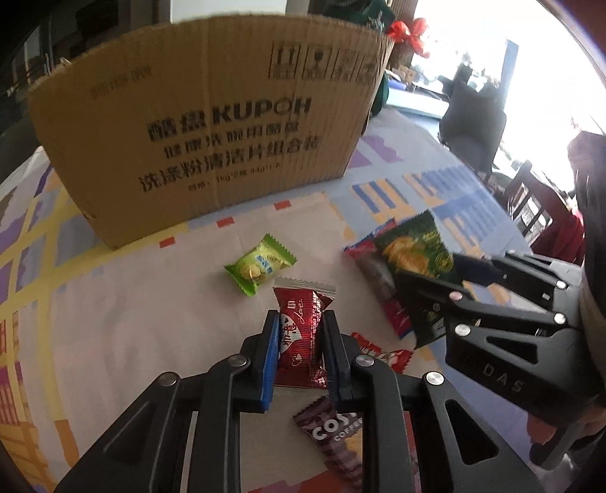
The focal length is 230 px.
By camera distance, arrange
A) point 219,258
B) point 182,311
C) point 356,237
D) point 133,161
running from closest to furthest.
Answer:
point 133,161, point 182,311, point 219,258, point 356,237

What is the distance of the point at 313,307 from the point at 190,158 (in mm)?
116

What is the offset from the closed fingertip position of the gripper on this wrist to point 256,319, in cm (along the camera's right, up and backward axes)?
(-2.7, -0.4, -1.1)

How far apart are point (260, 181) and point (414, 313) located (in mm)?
148

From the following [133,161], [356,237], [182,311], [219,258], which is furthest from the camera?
[356,237]

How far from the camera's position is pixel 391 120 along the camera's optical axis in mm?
340

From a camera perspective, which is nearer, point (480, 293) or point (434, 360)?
point (434, 360)

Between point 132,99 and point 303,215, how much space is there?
0.502 feet

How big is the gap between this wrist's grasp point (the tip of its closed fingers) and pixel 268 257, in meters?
0.046

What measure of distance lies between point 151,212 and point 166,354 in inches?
3.89

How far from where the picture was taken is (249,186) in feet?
0.572

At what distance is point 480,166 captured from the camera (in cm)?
95.1

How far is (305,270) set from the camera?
165 mm

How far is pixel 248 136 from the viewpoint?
132 millimetres

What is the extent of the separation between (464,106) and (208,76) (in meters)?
1.388

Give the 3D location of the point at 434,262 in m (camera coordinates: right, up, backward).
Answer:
(0.087, -0.003, -0.133)

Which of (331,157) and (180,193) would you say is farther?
(331,157)

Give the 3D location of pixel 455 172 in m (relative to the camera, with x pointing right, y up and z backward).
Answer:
(0.245, 0.135, -0.290)

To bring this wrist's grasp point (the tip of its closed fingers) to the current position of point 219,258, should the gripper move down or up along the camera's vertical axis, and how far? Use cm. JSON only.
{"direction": "up", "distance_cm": 3.4}

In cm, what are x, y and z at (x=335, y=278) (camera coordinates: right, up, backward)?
(2.5, -1.5, -16.5)

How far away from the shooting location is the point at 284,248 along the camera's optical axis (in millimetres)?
162

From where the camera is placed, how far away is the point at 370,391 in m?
0.063

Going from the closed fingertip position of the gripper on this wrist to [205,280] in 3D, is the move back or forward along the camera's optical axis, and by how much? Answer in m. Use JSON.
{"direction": "forward", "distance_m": 0.019}

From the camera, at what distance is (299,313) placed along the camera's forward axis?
4.48 inches

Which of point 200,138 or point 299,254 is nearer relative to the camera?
point 200,138

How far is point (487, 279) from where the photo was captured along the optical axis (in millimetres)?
120

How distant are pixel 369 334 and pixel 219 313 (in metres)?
0.100
